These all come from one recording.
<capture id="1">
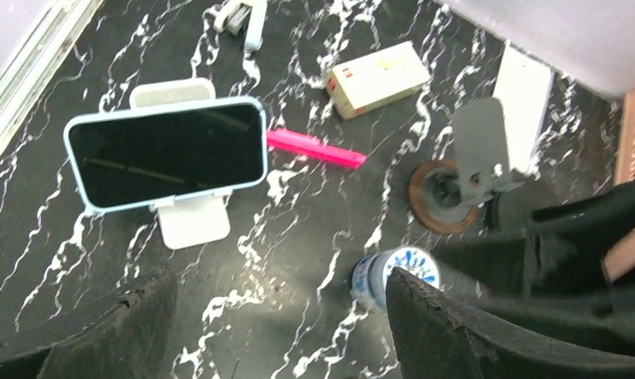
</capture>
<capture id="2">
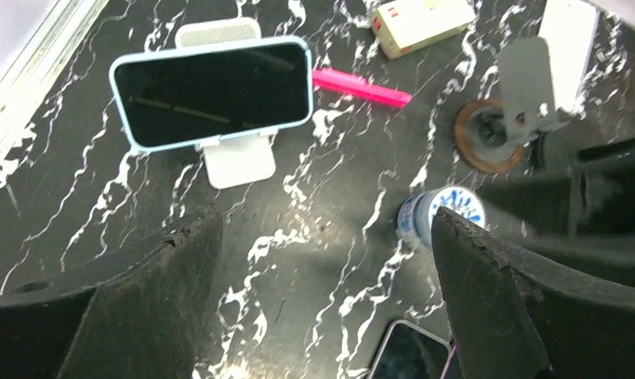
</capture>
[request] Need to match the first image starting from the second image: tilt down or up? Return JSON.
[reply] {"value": "up"}
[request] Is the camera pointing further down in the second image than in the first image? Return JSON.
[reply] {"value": "yes"}
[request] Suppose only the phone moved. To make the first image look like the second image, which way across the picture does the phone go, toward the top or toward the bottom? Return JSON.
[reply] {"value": "toward the top"}
